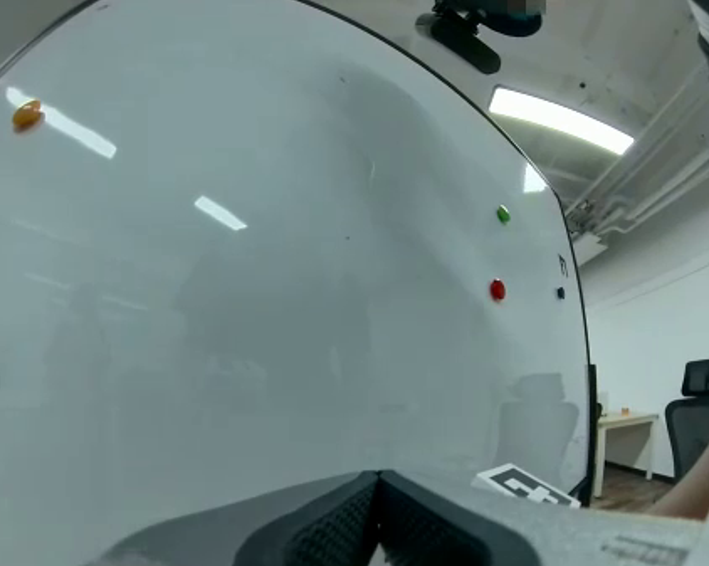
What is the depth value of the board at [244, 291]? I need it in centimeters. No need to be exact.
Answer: 17 cm
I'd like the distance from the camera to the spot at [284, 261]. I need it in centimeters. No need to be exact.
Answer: 19 cm
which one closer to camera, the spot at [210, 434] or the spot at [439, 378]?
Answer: the spot at [210, 434]
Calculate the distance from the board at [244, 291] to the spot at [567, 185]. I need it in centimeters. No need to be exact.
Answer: 355 cm
